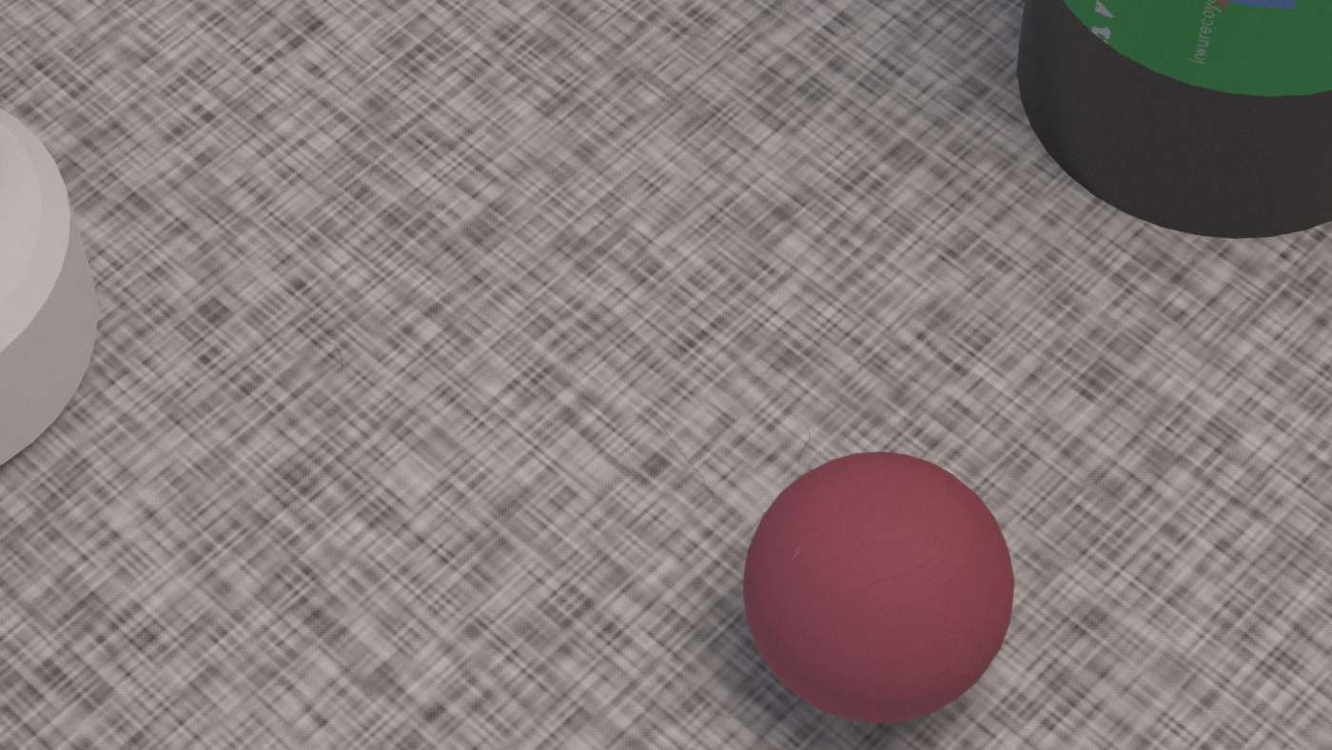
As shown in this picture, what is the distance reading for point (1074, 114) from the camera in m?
0.52

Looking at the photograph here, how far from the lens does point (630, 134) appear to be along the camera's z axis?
543 millimetres

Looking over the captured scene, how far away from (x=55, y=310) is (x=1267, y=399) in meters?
0.21

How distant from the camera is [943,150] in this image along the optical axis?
540 millimetres

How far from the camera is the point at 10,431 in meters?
0.49

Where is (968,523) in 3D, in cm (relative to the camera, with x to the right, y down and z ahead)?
(4.6, 2.3, 45.0)

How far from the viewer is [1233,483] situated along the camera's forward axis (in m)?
0.50

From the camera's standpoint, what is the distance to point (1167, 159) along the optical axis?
1.687 ft

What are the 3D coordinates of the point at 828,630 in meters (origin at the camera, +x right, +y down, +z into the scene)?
(0.025, 0.039, 0.444)

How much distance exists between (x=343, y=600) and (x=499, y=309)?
64 millimetres

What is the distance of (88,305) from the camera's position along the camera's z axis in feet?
1.67

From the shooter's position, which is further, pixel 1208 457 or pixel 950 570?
pixel 1208 457

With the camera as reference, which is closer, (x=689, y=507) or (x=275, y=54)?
(x=689, y=507)

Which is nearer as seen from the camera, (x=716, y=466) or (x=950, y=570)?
(x=950, y=570)

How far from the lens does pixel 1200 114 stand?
50.2 cm

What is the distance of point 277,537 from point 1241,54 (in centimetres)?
18.1

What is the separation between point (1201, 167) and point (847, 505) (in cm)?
10.9
